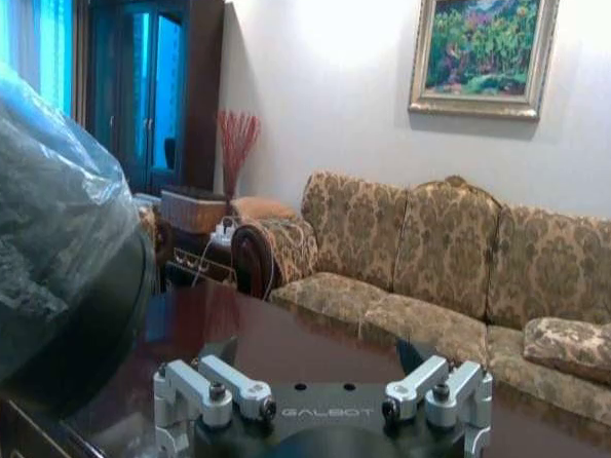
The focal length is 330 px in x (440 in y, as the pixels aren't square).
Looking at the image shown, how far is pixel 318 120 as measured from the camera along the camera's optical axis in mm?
2795

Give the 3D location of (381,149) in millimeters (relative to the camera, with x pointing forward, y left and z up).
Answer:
(2558, -576, 452)

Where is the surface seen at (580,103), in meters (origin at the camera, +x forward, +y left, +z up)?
(1.999, -1.626, 0.557)

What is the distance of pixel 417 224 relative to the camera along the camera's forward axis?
215.1 centimetres

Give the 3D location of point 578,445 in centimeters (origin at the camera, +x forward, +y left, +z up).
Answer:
(85.1, -69.7, -41.4)

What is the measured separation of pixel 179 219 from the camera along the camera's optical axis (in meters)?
2.440

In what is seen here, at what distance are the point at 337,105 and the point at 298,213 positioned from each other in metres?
0.739

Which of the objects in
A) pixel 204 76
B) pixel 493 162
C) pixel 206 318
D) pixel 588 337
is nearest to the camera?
pixel 206 318

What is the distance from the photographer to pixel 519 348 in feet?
5.107

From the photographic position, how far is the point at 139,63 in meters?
3.253

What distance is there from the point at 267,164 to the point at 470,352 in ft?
6.834

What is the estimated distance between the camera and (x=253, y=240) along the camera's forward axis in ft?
6.566

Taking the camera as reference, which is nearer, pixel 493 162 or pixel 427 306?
pixel 427 306

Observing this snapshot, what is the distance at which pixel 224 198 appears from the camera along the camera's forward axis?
8.539ft

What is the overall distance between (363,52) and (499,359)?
1897 mm

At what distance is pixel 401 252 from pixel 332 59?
4.376 ft

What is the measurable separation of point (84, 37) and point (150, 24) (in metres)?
1.073

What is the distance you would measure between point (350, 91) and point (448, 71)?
0.712m

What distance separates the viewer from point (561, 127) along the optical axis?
204.5 centimetres

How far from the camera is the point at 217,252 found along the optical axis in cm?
226.4

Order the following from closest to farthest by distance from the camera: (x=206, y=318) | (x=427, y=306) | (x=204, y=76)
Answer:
1. (x=206, y=318)
2. (x=427, y=306)
3. (x=204, y=76)

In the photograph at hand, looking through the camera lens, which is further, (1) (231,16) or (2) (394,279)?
(1) (231,16)

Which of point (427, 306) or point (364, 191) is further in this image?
point (364, 191)
